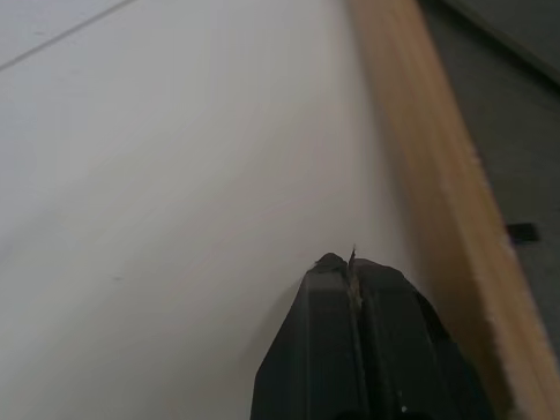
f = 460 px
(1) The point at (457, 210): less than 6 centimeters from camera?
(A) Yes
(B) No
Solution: (B)
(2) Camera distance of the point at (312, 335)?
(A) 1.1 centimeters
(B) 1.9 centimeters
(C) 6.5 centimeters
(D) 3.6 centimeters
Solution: (C)
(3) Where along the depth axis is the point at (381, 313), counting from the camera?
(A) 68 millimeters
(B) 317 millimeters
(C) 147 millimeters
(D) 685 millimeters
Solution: (A)
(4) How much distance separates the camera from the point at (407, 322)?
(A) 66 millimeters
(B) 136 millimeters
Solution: (A)
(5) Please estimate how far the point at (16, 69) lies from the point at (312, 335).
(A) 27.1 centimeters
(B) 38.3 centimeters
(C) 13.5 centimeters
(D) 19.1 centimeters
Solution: (C)
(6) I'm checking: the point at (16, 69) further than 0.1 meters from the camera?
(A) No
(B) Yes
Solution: (B)
